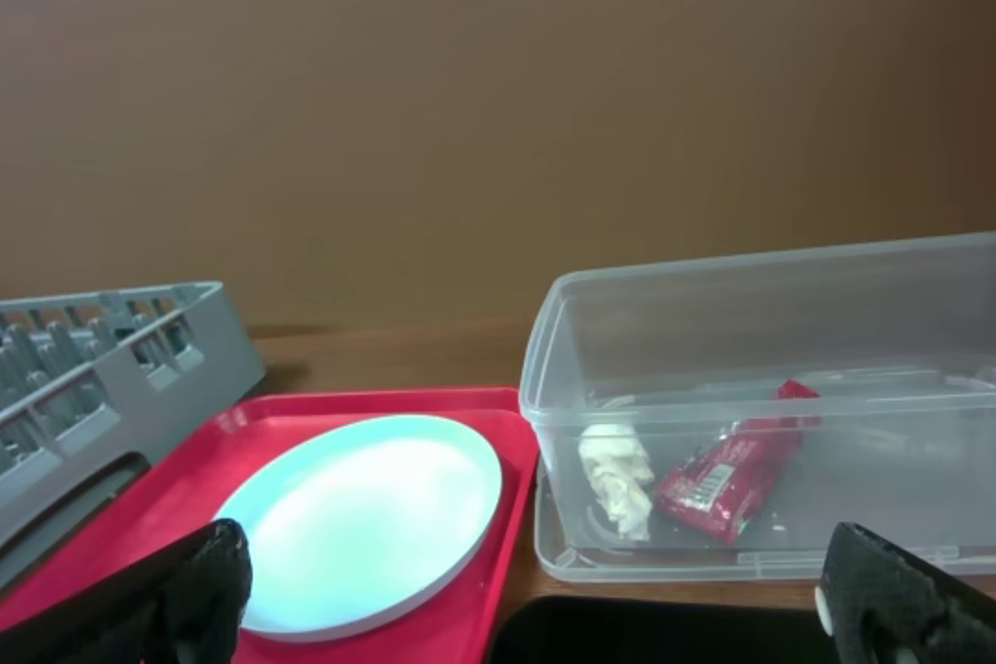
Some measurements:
the red snack wrapper along-axis offset from the jaw tips: 15.7 cm
the plate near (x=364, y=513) lateral offset relative to the gripper: Left by 11.2 cm
the red snack wrapper horizontal offset from tool tip: Right by 8.5 cm
jaw tips to the plate forward along the tool axis: 22.8 cm
